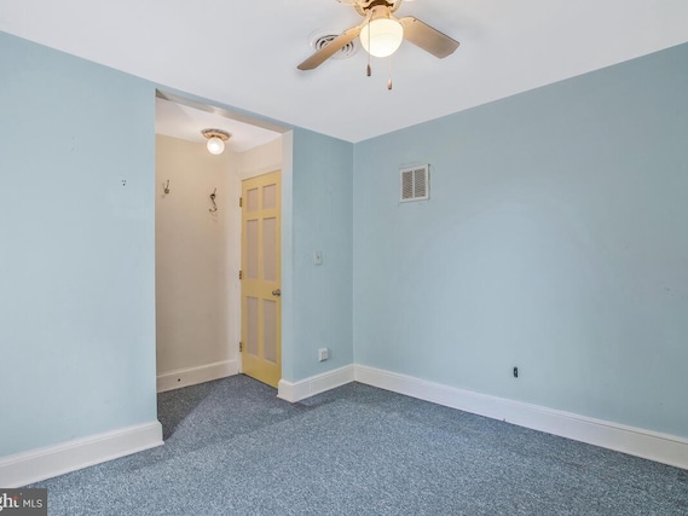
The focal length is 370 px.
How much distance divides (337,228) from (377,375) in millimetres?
1506

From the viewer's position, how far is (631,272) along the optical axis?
2.29 meters

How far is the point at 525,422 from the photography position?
2.71m

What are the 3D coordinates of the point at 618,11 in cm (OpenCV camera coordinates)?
(136, -122, 181)

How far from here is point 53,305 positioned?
217 centimetres

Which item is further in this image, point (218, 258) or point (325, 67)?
point (218, 258)

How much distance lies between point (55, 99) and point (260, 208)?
76.4 inches

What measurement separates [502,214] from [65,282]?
297 cm

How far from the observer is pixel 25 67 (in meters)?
2.10

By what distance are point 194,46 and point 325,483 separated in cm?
256

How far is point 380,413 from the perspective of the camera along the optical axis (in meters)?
2.99

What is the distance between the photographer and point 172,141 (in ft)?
12.1

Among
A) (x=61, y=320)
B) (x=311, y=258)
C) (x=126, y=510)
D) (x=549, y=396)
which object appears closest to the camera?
(x=126, y=510)

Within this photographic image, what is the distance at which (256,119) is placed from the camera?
122 inches

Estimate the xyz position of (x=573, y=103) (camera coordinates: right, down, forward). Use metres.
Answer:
(1.57, -1.06, 2.51)

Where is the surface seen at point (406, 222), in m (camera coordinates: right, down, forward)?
(0.59, -0.33, 3.46)

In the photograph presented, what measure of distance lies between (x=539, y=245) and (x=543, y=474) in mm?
1460

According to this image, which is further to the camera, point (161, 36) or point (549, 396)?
point (549, 396)

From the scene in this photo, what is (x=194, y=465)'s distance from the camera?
2.24 metres

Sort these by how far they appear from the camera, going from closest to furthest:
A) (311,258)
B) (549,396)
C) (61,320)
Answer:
1. (61,320)
2. (549,396)
3. (311,258)

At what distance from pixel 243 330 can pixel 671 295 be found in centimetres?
371

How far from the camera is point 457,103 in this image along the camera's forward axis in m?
2.93
